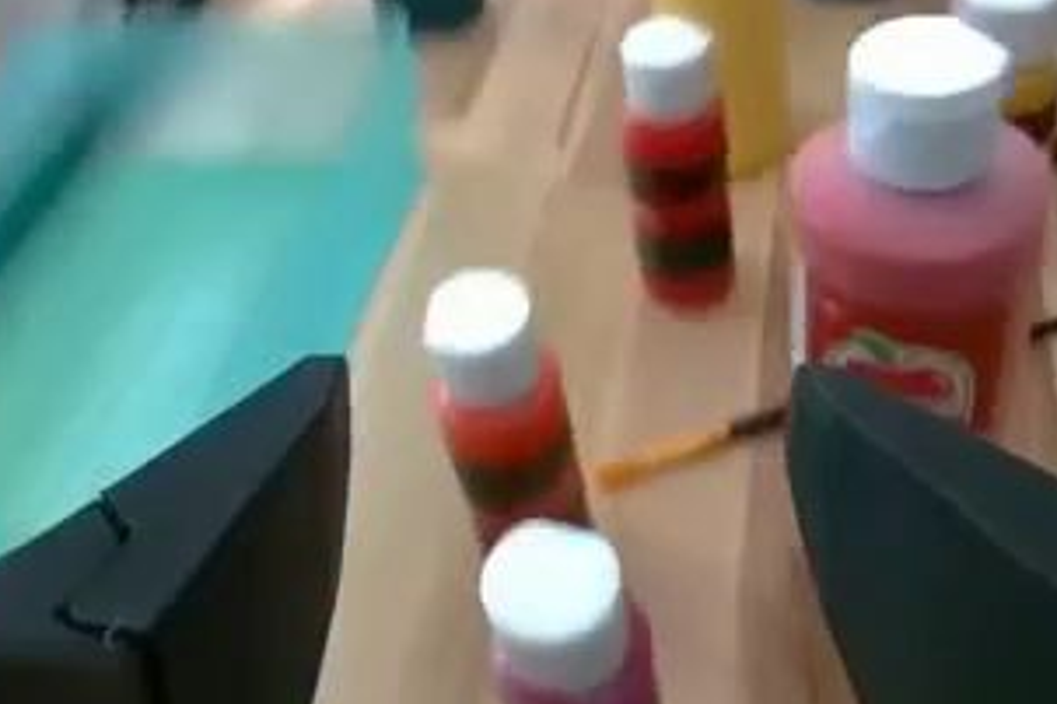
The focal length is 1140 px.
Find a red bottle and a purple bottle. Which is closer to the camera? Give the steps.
Red bottle: at (677, 124), depth ≈ 34.6 cm
Purple bottle: at (575, 667), depth ≈ 20.7 cm
Compare the depths: 20.7 < 34.6
Closer to the camera: purple bottle
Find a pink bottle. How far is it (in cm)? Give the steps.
Pixel: (918, 183)
Edges: (794, 196), (1042, 238)
Size in pixels = sqrt((1042 - 794)^2 + (238 - 196)^2) = 252 px
Actual size ≈ 4.6 cm
Depth = focal length * actual size / size in pixels = 1140 * 4.6 / 252 = 20.8 cm
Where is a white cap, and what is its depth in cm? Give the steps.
Pixel: (925, 85)
Edges: (927, 19), (927, 190)
Size in pixels = 190 - 19 = 171 px
Actual size ≈ 3.3 cm
Depth = focal length * actual size / size in pixels = 1140 * 3.3 / 171 = 22.0 cm
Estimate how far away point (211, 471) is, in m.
0.079
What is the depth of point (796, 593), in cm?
30.7
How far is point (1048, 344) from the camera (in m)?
0.352
